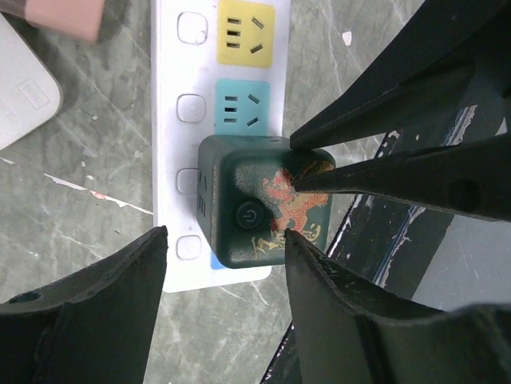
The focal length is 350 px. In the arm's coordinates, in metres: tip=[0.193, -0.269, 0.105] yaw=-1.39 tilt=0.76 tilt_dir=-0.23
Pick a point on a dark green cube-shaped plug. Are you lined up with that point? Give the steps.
Dark green cube-shaped plug: pixel (251, 204)
Spot straight below the gripper: (221, 231)
Offset right in the image ≈ 0.011 m
Offset up in the image ≈ 0.012 m
Image right, in the arm's axes = (cos(yaw), sin(yaw)) = (cos(-1.39), sin(-1.39)) = (0.180, -0.984)
Image up, in the arm's axes = (-sin(yaw), cos(yaw)) = (0.984, 0.180)
Move = offset right · image right + offset up · image up = 0.011 · (0.180, -0.984) + 0.012 · (0.984, 0.180) = (0.014, -0.009) m
New position = tip + move = (0.193, -0.269) + (0.014, -0.009) = (0.207, -0.278) m
Length of the move = √(0.014² + (-0.009)²) = 0.017 m
Lined up (within 0.02 m)? 0.017 < 0.02, so yes
